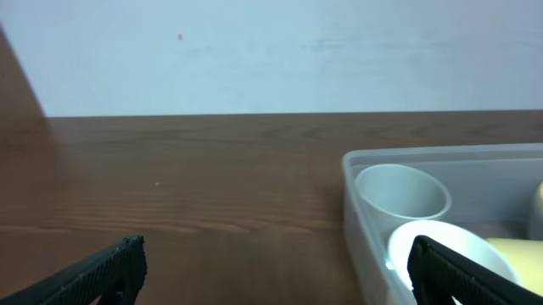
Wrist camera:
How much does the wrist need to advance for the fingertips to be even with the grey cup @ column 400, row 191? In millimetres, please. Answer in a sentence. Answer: Projected onto the approach axis, the distance from the fingertips to the grey cup @ column 400, row 191 comes to 166 mm.
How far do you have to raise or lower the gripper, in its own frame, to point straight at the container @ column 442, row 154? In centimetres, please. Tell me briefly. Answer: Move the gripper 5.8 cm down.
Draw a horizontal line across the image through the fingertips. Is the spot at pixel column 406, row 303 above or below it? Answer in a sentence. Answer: The spot at pixel column 406, row 303 appears below the fingertips in the image.
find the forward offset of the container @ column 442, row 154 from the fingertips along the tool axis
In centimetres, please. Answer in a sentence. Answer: Along the tool axis, the container @ column 442, row 154 sits beyond the tool tip by 19.2 cm.
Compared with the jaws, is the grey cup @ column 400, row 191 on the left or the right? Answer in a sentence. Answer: Relative to the end effector, the grey cup @ column 400, row 191 falls on the right.
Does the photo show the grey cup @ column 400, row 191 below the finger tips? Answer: No.
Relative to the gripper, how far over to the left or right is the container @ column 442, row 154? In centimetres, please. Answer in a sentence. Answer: The lateral shift required before the jaws line up with the container @ column 442, row 154 is 17.9 cm to the right.
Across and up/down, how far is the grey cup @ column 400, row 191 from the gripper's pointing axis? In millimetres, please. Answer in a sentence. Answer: The gripper should go 129 mm to the right and 87 mm down.
